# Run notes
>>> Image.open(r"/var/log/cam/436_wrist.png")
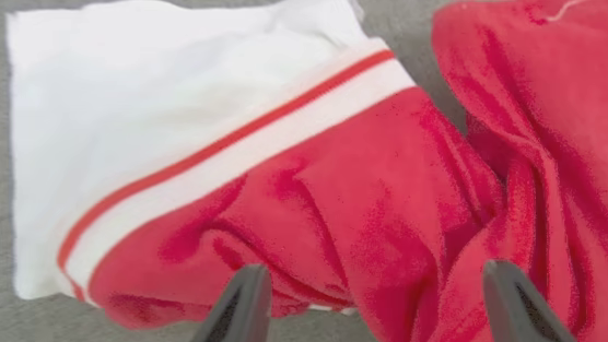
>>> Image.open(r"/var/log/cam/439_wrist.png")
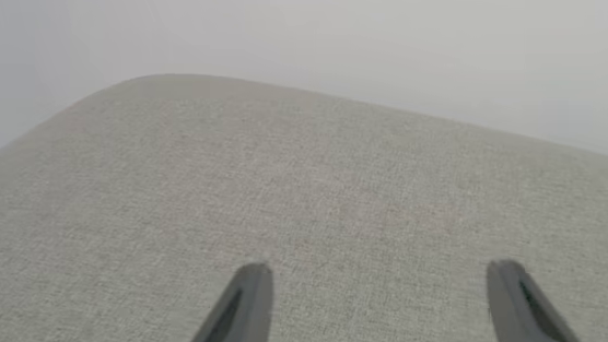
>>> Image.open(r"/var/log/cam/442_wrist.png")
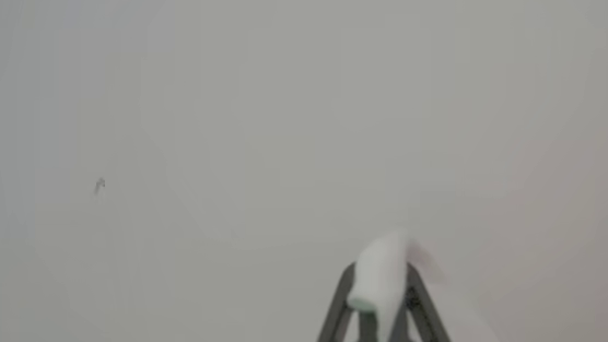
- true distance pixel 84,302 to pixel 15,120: 12.4 cm
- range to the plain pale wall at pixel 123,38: 36.2 cm
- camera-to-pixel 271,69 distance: 36.4 cm
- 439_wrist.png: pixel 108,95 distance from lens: 45.9 cm
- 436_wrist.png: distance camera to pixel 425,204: 14.6 cm
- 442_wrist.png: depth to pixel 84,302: 37.6 cm
